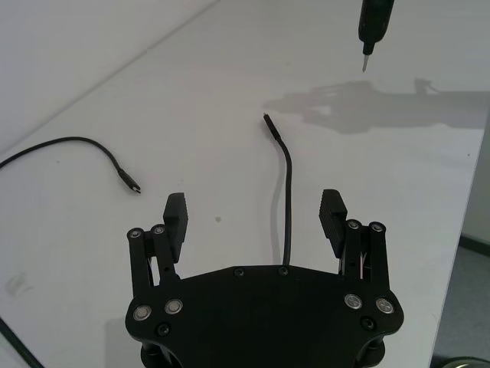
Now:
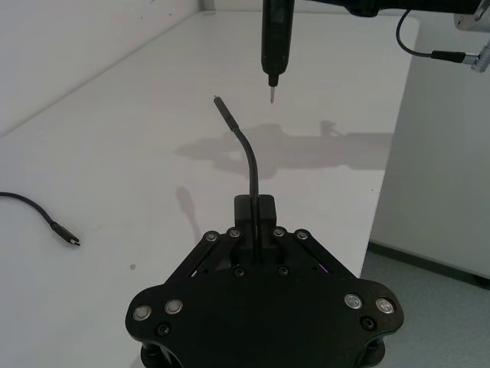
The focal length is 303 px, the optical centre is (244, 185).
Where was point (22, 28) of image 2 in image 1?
out of view
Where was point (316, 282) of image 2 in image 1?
on the gripper
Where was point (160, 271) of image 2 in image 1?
[247, 224]
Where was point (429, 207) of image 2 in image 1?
out of view
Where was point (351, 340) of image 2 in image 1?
on the gripper
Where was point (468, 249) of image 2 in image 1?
out of view
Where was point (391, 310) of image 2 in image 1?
on the gripper
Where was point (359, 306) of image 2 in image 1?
on the gripper
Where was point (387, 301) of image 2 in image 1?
on the gripper
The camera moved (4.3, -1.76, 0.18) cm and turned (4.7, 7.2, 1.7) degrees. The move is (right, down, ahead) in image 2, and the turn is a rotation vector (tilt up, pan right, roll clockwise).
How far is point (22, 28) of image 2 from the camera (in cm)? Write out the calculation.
Same point in image 1: out of view, so can't triangulate
Depth ≈ 41.8 cm
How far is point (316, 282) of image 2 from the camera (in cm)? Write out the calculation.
Same point in image 1: it moves with the camera, so can't triangulate
Depth ≈ 10.7 cm
